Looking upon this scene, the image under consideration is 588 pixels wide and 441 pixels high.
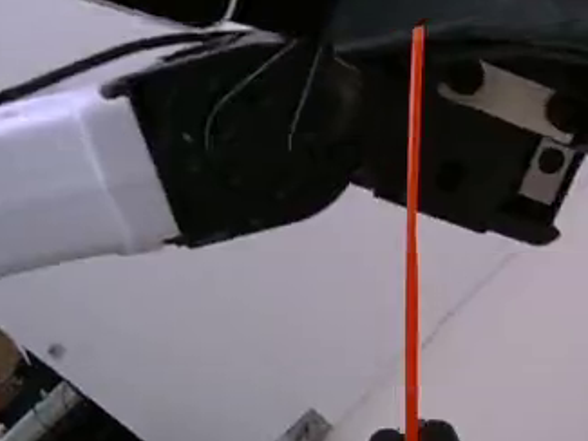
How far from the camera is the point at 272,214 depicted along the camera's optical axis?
22.7 centimetres

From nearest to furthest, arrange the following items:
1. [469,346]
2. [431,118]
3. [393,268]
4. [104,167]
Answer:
[431,118] < [104,167] < [469,346] < [393,268]

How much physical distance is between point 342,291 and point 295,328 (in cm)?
6.8

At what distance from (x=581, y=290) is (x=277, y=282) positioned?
1.106 feet

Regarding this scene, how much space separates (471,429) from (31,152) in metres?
0.517

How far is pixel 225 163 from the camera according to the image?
22.0 centimetres

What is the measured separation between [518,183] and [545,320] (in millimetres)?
561

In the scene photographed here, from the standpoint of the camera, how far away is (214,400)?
0.854 meters

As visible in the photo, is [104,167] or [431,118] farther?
[104,167]

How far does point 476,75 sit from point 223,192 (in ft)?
0.375

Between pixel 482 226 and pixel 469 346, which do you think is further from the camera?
pixel 469 346

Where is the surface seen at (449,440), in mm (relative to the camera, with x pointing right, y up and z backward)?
(19, -26, -83)

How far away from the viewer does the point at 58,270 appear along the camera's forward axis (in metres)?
0.813

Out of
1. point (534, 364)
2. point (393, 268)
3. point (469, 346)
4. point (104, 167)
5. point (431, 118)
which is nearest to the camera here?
point (431, 118)

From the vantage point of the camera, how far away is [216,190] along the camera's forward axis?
0.225m

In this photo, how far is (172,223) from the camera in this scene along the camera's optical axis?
0.760 feet

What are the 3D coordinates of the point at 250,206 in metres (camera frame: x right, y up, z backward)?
(-0.013, 0.004, -0.225)

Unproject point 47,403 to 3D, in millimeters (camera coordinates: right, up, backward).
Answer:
(-637, -483, -2001)

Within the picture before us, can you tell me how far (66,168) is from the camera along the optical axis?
0.233 metres

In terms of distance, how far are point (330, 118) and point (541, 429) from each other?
50.0 centimetres

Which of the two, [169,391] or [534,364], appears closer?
[534,364]

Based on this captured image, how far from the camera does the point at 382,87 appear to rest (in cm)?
13.6

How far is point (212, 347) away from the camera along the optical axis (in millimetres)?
839
